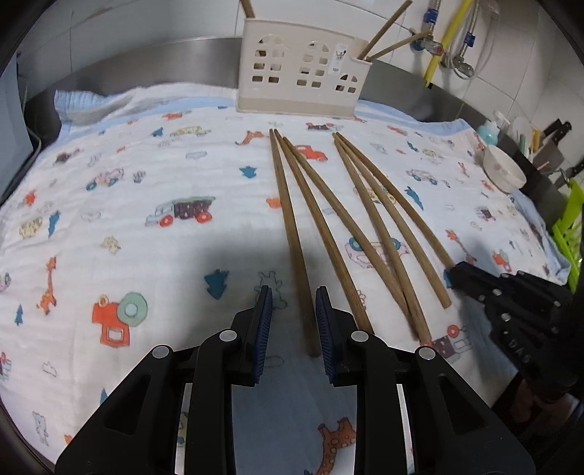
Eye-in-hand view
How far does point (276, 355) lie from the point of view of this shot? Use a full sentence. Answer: Point (276, 355) has a depth from the camera of 4.2 inches.
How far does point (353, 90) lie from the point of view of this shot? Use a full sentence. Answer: Point (353, 90) has a depth from the camera of 11.3 inches.
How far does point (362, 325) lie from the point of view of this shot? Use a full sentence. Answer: Point (362, 325) has a depth from the camera of 4.9 inches.
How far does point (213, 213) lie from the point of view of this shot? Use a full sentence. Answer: Point (213, 213) has a depth from the camera of 6.2 inches.
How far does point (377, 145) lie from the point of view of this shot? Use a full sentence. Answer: Point (377, 145) has a depth from the camera of 11.2 inches.
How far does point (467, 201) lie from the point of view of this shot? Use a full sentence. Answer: Point (467, 201) has a depth from the camera of 9.8 inches.
